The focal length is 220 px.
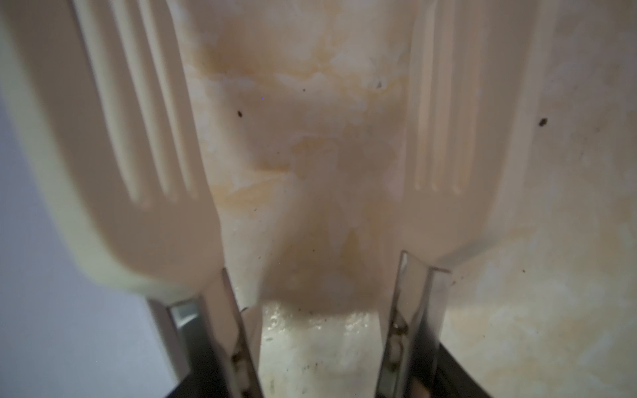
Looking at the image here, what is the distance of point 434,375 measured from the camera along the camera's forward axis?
0.064 metres

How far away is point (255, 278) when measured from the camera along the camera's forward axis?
3.96 inches

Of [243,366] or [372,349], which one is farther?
[372,349]

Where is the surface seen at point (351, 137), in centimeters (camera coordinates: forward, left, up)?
(9.5, -1.2, 2.3)

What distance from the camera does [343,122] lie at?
94 millimetres

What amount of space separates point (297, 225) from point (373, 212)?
3.5cm

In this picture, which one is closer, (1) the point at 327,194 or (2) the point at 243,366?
(2) the point at 243,366

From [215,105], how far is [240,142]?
16mm

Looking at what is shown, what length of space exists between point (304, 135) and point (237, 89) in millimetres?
31

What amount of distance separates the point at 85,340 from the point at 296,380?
92 mm

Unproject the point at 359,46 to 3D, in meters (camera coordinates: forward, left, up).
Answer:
(0.091, -0.015, 0.056)

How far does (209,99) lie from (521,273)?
0.540 feet

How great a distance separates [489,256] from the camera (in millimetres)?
110

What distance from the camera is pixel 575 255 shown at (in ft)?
0.376

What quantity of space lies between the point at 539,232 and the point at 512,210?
0.066 ft

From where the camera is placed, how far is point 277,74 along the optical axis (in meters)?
0.089

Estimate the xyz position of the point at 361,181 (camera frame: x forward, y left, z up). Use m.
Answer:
(0.098, -0.017, 0.005)

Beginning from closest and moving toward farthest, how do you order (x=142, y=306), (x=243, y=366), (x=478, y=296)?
(x=243, y=366) < (x=142, y=306) < (x=478, y=296)

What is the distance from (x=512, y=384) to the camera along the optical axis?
123 mm

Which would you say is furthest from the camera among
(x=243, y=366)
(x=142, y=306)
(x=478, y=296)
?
(x=478, y=296)

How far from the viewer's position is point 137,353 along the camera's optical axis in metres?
0.095

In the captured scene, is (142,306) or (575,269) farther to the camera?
(575,269)

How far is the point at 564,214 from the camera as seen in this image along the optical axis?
0.363ft
